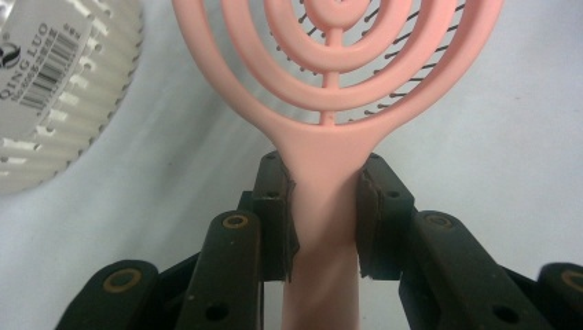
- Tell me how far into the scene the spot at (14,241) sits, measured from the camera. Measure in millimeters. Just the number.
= 148
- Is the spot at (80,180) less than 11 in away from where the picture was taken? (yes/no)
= yes
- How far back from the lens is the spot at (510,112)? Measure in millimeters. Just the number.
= 160
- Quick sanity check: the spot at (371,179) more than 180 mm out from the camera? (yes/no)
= no
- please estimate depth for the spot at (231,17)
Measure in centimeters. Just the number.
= 6.8
